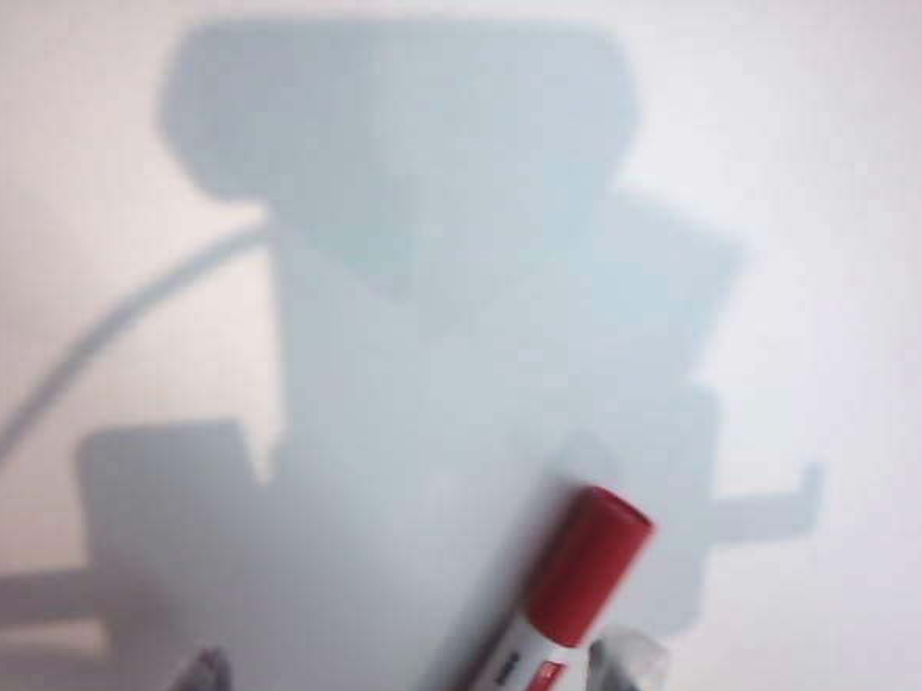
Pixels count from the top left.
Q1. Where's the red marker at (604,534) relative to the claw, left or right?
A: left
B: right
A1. B

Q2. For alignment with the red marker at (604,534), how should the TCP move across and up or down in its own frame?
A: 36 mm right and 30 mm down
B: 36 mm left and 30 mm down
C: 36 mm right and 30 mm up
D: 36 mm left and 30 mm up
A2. A

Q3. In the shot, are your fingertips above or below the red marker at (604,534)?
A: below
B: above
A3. A

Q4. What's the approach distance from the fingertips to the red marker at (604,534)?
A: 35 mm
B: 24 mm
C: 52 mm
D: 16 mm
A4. C

